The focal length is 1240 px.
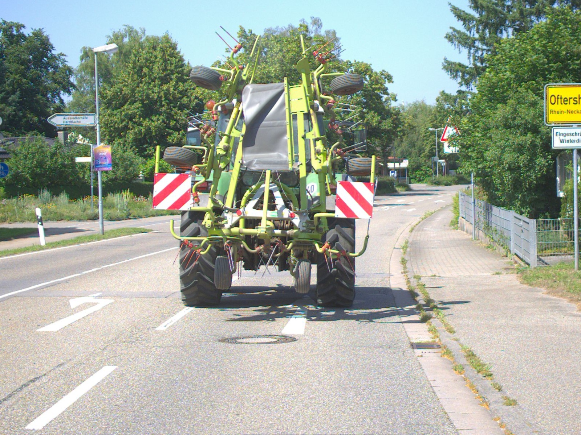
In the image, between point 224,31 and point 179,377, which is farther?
point 224,31

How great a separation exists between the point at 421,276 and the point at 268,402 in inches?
515

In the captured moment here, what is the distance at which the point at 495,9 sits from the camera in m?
66.7

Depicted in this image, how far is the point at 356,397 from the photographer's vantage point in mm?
9577

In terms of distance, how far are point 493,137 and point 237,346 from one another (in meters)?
17.6

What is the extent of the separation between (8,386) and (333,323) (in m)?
5.56

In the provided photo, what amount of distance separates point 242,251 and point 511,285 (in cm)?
637

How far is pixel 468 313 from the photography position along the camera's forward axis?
15465 millimetres

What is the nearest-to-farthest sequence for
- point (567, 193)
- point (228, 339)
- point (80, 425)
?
point (80, 425), point (228, 339), point (567, 193)

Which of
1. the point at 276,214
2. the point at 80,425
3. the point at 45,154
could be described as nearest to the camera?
the point at 80,425

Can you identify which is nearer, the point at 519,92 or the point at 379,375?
the point at 379,375

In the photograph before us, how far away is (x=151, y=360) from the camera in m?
11.6

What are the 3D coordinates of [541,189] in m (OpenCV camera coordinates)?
(5.27, -0.58, 26.04)

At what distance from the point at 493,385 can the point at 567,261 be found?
38.9 feet

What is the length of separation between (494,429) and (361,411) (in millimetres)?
1105

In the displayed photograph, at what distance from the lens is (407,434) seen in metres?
8.03

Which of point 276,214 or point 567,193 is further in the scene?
point 567,193

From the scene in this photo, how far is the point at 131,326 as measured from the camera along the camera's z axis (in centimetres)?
1430

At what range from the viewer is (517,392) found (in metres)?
9.43

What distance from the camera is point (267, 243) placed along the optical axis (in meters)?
16.2

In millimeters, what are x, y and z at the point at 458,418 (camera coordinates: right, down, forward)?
(1168, 1392, 8646)

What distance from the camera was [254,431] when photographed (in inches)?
320

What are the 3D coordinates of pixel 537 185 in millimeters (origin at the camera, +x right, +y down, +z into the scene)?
(5133, -664, 25749)
